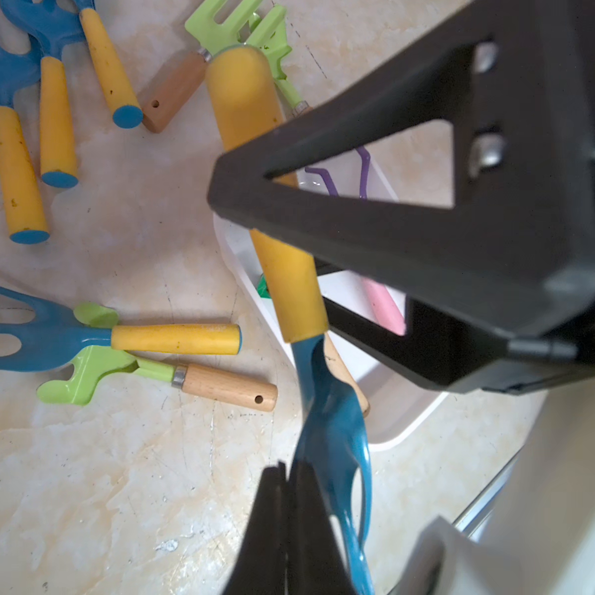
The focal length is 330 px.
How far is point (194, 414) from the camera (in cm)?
28.9
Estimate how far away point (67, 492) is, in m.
0.25
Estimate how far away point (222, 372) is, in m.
0.28
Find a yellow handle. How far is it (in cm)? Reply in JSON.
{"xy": [28, 228], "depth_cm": 25.2}
